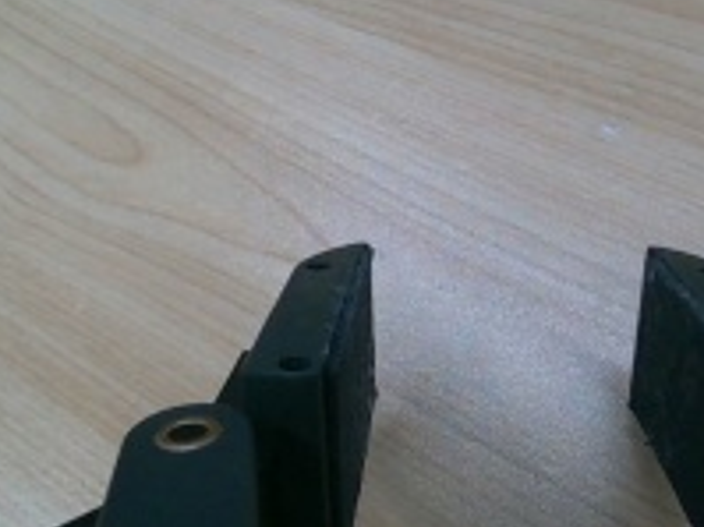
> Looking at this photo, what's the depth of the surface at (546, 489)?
10.3 cm
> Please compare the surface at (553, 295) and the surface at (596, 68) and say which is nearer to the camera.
the surface at (553, 295)
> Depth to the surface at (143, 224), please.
14.2 cm
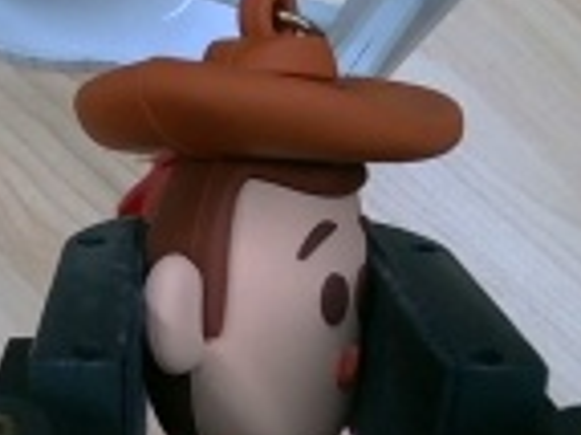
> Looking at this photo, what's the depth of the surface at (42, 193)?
34.1 cm
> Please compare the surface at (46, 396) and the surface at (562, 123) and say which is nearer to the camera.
the surface at (46, 396)
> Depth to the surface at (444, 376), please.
7.8 cm
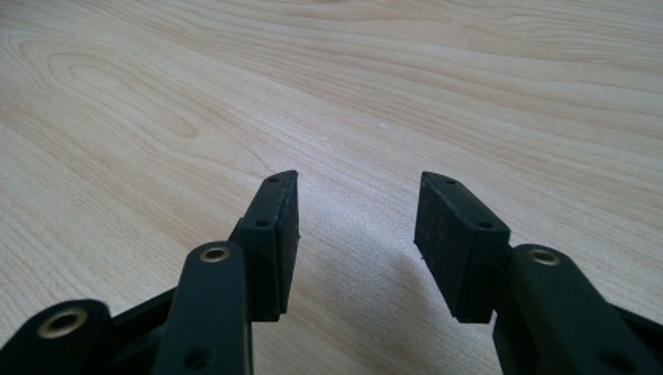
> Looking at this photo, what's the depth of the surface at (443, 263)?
8.3 cm
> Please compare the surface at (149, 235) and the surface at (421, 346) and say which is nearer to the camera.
the surface at (421, 346)
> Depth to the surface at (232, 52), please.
19.1 cm
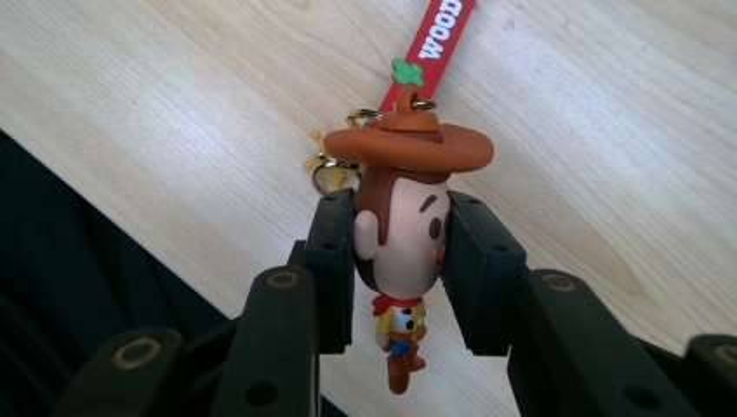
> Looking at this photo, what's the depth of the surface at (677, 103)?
15.5 cm
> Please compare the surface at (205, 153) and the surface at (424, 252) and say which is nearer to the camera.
the surface at (424, 252)
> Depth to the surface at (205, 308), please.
23.7 cm
